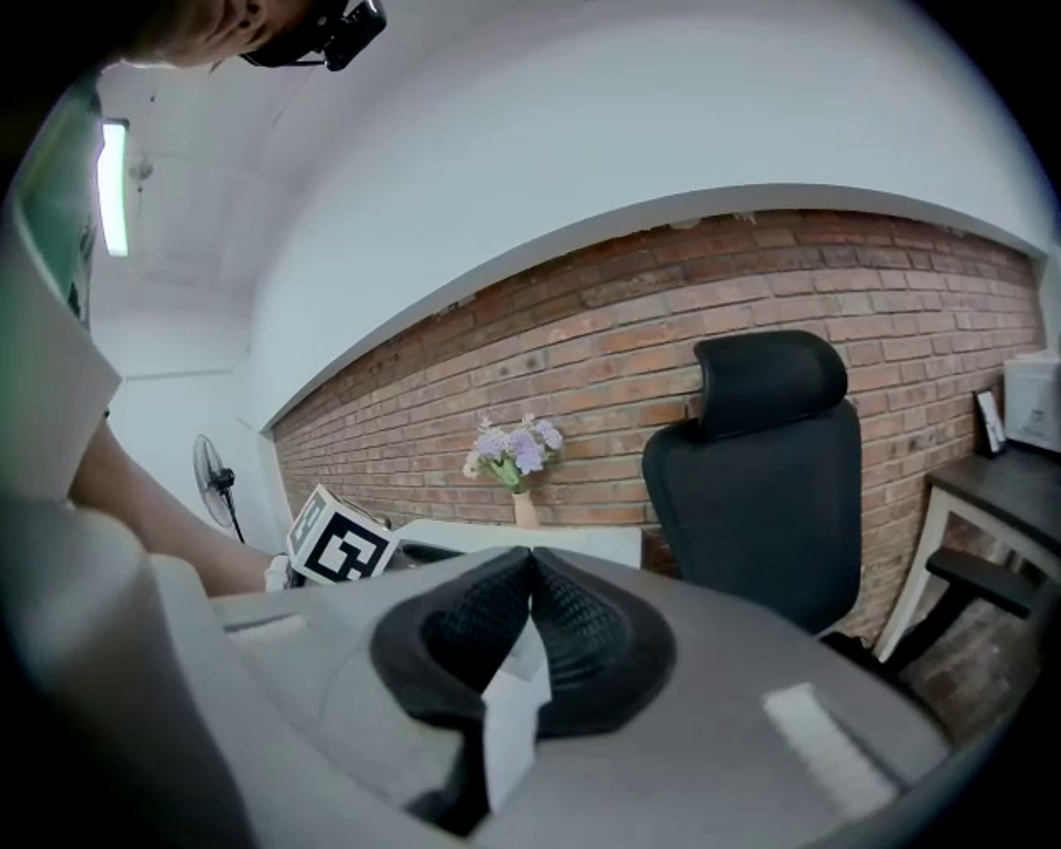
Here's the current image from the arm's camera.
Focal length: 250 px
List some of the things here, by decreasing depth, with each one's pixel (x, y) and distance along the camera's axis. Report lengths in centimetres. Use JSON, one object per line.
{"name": "pink vase", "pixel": [526, 516], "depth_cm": 62.1}
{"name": "purple flower bouquet", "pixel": [523, 451], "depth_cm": 53.1}

